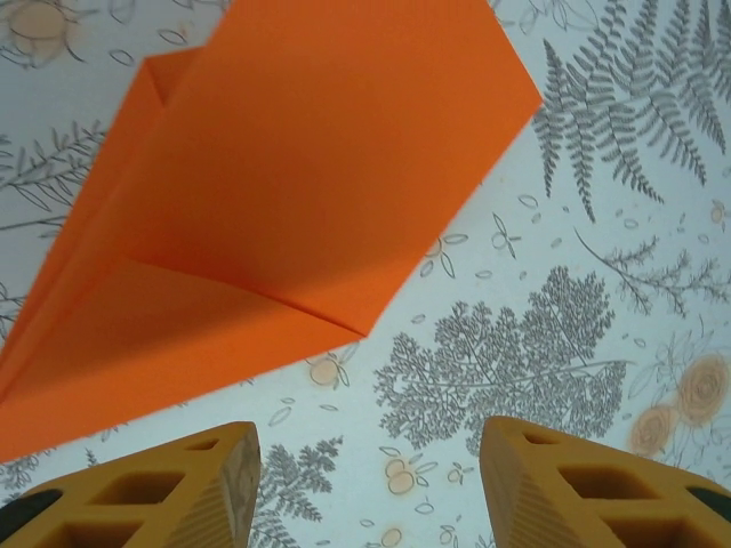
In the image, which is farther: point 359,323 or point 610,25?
point 610,25

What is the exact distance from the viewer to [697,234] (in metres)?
0.22

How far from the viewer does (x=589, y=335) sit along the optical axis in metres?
0.21

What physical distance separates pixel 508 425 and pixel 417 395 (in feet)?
0.31

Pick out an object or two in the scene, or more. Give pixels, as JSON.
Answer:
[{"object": "paper", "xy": [286, 194]}]

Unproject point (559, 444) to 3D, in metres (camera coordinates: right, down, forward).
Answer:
(0.034, 0.030, 0.077)

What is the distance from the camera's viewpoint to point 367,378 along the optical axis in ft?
0.56

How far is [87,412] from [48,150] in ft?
0.25

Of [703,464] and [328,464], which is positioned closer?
[328,464]

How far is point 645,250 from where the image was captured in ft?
0.69

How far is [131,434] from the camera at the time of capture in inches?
5.67

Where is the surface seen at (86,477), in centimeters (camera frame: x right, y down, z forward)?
(-4.2, 3.1, 6.9)

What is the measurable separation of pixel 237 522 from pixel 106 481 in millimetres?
25

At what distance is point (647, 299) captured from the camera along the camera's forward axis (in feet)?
0.71

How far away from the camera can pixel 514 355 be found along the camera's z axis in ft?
0.63

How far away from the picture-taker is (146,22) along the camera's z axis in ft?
0.43

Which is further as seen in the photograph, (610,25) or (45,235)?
(610,25)

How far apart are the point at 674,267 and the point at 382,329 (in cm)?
15.7
